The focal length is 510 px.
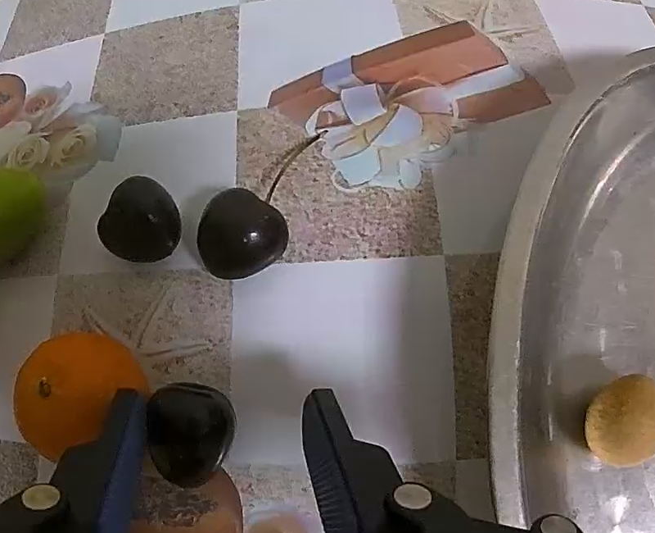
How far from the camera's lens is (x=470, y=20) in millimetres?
186

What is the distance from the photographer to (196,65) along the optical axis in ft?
0.615

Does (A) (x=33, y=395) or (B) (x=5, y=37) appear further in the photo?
(B) (x=5, y=37)

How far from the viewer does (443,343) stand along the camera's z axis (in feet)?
0.475

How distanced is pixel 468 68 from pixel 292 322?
11.6cm

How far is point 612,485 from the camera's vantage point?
0.124 m

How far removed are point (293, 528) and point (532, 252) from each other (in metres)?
0.098

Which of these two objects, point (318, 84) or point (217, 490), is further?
point (318, 84)

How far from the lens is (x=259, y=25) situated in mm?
192

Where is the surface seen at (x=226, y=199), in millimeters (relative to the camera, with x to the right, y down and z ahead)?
(-30, -20, 146)

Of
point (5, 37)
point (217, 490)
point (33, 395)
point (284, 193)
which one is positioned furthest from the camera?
point (5, 37)

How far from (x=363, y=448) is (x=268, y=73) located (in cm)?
14.3

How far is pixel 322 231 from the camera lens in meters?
0.159

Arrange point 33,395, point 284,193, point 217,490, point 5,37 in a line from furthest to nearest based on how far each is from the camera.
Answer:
point 5,37 → point 284,193 → point 217,490 → point 33,395

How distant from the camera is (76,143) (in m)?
0.179

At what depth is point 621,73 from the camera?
135 mm

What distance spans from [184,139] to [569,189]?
0.434 feet

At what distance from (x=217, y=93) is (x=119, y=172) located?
48mm

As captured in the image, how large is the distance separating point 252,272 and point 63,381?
6.3 centimetres

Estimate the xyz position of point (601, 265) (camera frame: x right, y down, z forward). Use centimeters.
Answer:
(8.9, -0.1, 14.5)

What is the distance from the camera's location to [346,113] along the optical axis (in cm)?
17.3

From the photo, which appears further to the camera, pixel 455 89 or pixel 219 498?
pixel 455 89

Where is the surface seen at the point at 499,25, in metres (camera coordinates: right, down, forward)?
(0.076, -0.098, 0.184)
